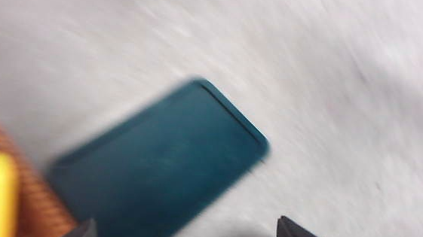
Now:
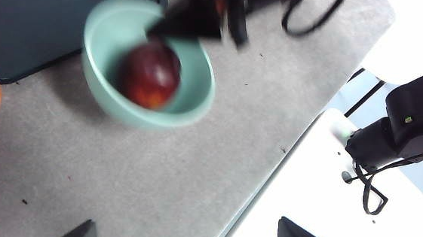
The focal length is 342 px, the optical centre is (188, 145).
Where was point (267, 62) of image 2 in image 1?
[383, 192]
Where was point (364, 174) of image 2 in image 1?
out of view
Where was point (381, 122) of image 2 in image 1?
out of view
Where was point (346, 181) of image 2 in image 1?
out of view
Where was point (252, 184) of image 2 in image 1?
out of view
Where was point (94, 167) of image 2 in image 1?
out of view
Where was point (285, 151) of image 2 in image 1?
out of view
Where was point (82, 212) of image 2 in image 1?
out of view
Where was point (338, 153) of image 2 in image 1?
out of view
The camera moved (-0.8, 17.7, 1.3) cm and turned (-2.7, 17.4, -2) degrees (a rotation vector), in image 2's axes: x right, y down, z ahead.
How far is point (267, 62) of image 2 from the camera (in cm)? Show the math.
In image 1: (383, 192)
Lens distortion: small
Without the rotation = (383, 192) rotated by (2.7, -17.4, 2) degrees = (261, 176)
Parallax in y = 176 − 62 = 114 px
Pixels from centre = 176 − 145 = 31 px
Depth = (focal length × move down − pixels from centre × move ahead) ÷ parallax = (342 × 17.7 − 31 × 1.3) ÷ 114 = (6053.4 − 40.3) ÷ 114 = 6013.1 ÷ 114 = 52.7 cm
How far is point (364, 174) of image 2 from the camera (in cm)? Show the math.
In image 1: out of view, so can't triangulate
Depth by eye ≈ 50.5 cm
